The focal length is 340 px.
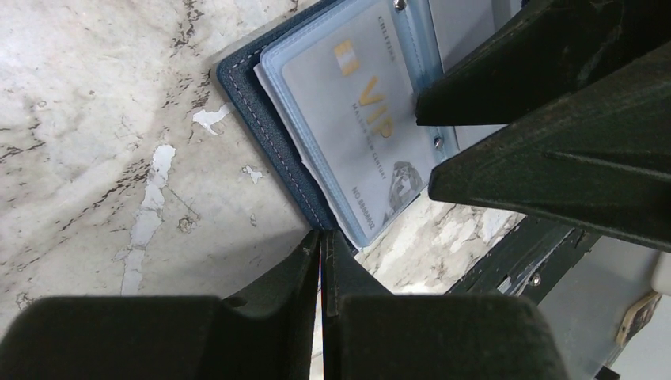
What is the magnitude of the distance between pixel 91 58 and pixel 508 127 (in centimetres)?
12.0

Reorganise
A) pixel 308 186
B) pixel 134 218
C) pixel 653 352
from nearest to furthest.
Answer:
pixel 134 218 → pixel 308 186 → pixel 653 352

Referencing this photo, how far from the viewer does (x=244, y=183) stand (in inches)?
5.12

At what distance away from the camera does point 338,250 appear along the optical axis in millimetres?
115

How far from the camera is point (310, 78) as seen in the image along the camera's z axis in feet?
0.391

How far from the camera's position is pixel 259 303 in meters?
0.072

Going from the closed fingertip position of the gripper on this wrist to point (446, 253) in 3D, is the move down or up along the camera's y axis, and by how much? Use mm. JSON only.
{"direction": "down", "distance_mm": 20}

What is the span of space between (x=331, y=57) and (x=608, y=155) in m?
0.091

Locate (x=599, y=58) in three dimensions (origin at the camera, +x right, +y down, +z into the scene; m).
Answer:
(0.099, -0.051, 0.128)

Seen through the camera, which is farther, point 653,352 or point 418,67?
point 653,352

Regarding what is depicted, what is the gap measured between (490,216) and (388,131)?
5.21 inches

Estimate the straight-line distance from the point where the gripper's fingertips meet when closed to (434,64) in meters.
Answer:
0.092

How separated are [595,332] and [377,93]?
1.911ft

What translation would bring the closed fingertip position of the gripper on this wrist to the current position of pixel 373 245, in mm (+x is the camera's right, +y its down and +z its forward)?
(26, 8, 33)

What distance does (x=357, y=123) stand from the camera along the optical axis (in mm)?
137

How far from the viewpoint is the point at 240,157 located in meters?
0.126

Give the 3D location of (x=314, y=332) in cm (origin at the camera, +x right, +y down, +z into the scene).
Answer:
(-0.8, 4.7, 11.7)

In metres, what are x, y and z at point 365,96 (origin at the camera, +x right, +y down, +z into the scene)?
(0.011, -0.039, 0.136)

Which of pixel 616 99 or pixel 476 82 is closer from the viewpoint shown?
pixel 616 99

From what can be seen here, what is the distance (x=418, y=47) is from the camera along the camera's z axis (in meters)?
0.146

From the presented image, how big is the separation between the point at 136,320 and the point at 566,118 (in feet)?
0.338

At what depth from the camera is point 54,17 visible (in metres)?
0.087

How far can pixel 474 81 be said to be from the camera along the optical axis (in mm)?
138

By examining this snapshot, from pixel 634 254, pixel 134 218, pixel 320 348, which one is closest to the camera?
pixel 134 218

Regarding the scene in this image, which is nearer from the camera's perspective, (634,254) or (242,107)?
(242,107)

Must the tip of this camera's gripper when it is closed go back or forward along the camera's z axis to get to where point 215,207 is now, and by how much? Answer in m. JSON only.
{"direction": "back", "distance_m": 0.022}

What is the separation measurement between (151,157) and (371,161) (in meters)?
0.083
